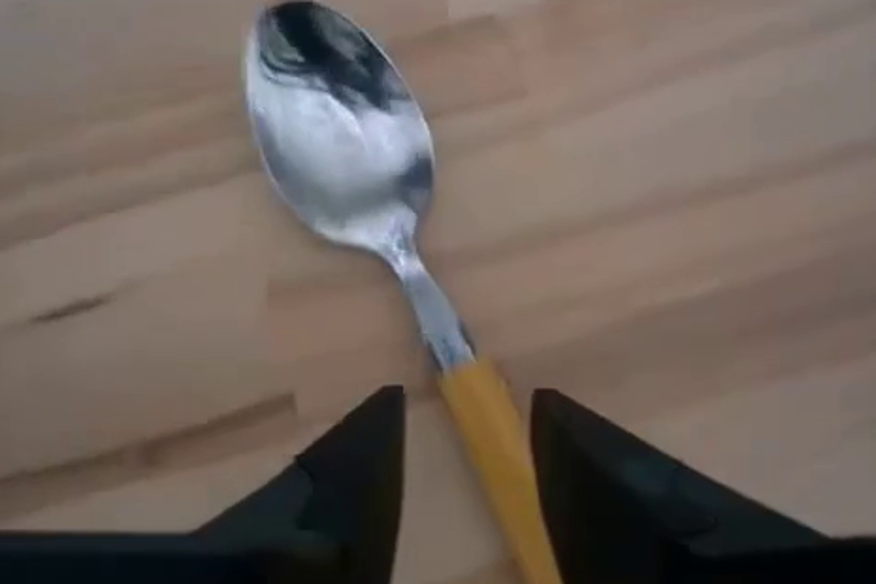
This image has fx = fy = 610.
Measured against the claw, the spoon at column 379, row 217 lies left.
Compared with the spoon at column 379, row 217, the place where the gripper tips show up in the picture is lower.
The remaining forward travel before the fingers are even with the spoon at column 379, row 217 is 5.3 cm.
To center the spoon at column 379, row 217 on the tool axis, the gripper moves 2.1 cm to the left and 2.7 cm up.
